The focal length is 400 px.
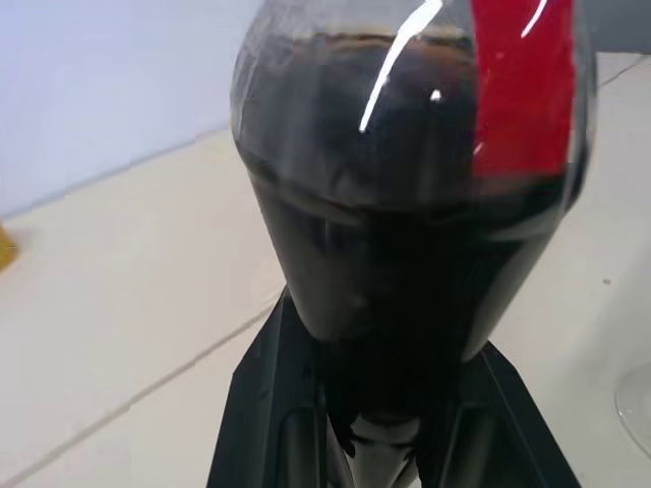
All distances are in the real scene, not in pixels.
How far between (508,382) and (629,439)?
0.154 meters

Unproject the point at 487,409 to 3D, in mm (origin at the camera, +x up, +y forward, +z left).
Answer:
(-26, 62, -26)

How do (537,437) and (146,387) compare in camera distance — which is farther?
(146,387)

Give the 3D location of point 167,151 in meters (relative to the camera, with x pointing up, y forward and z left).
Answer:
(0.132, 0.553, 0.217)

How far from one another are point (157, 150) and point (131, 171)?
5.4 cm

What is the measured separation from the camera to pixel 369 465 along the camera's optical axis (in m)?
0.075

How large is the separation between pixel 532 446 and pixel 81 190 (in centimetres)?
55.5

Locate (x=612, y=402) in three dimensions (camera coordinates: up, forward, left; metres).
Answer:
(-0.072, 0.183, -0.133)

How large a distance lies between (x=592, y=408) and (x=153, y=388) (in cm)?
22.8

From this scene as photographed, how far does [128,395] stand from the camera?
9.02 inches

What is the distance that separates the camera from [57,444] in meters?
0.211

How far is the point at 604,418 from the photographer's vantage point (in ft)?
0.584

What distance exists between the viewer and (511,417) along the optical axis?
61mm

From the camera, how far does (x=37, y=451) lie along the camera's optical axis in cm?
20.9

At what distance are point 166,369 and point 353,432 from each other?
202 mm

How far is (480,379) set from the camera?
67 mm

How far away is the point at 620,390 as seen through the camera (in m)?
0.186

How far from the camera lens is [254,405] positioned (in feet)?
0.194

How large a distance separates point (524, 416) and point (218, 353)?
20.9 centimetres
